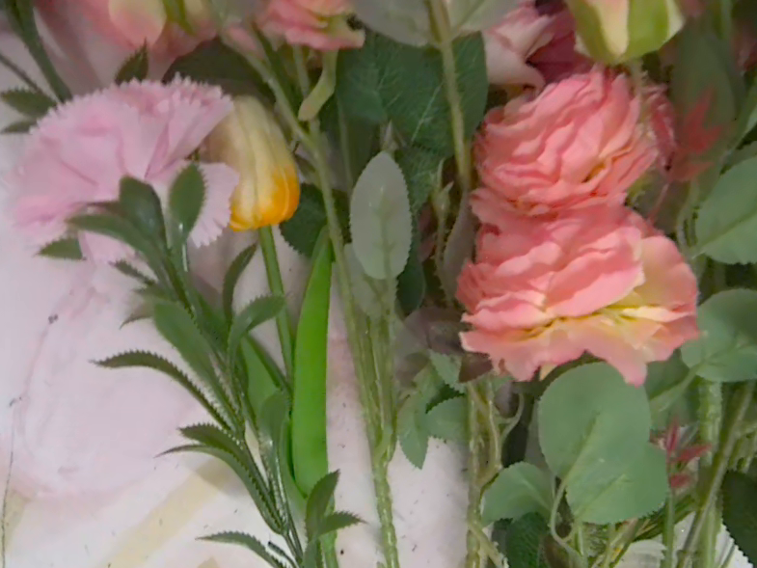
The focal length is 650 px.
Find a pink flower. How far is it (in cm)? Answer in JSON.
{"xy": [579, 282], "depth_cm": 18.6}
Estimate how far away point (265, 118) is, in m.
0.227
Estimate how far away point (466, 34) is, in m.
0.199
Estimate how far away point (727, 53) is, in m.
0.193
